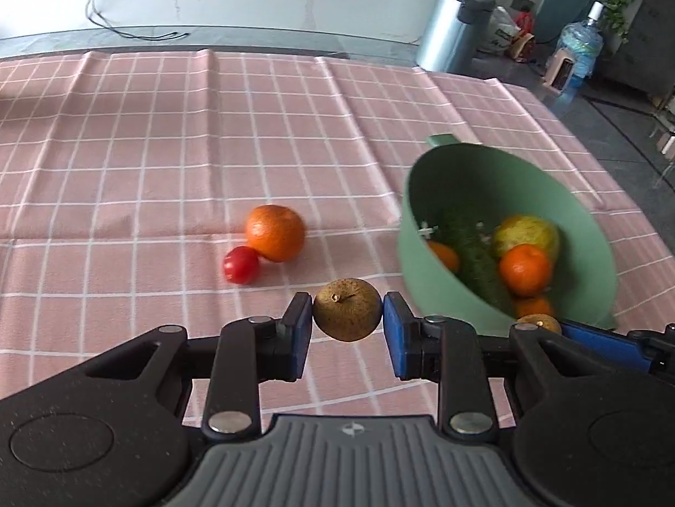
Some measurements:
Which sits closer to the camera, the red tomato @ (241, 265) or the green bowl @ (492, 183), in this frame?
Answer: red tomato
What would you say the width of the red tomato @ (241, 265) is (m)? Digits only.
Answer: 0.027
What's the as-the-crow-flies distance from the small brown round fruit @ (345, 305) to the green bowl @ (492, 183) (m)? Digits only.
Answer: 0.278
